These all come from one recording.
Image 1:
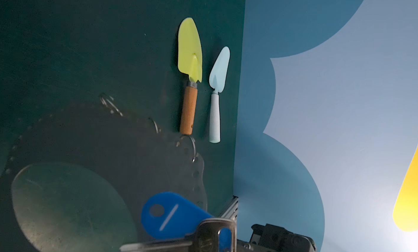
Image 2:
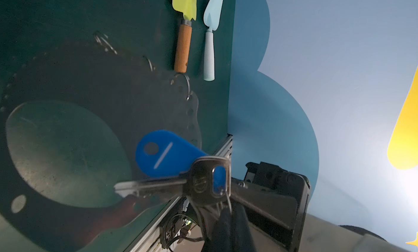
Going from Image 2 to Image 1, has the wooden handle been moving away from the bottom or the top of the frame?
the top

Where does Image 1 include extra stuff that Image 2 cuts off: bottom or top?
top

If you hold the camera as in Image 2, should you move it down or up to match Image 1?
up

